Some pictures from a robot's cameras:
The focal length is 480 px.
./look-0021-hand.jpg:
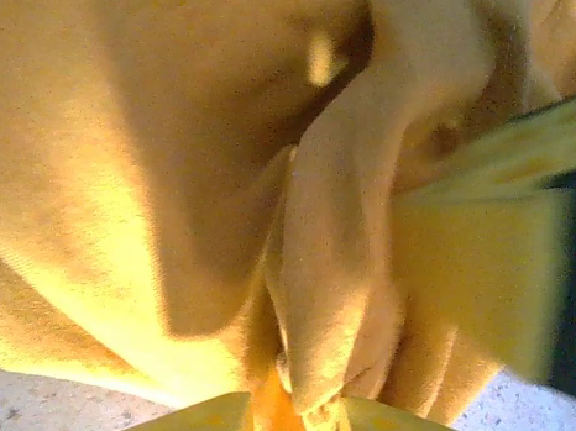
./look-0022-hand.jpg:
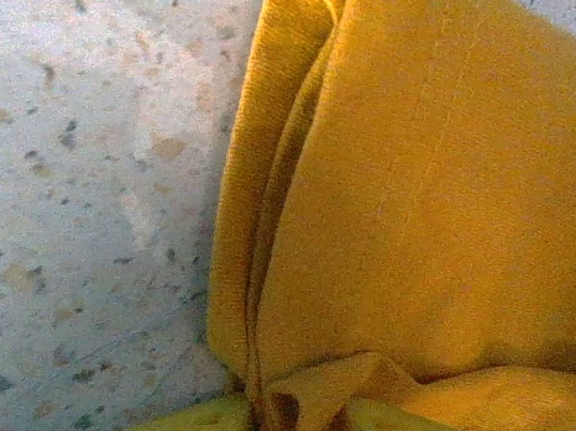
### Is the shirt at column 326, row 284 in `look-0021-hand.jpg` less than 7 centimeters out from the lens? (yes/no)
No.

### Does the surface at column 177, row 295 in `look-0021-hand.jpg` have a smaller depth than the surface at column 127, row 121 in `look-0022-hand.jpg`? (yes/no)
No.

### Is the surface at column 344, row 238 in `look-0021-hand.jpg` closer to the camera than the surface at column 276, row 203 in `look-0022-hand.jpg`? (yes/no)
No.

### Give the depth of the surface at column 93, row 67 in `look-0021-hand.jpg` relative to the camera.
8.4 centimeters.

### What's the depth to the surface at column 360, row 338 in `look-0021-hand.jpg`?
9.8 centimeters.

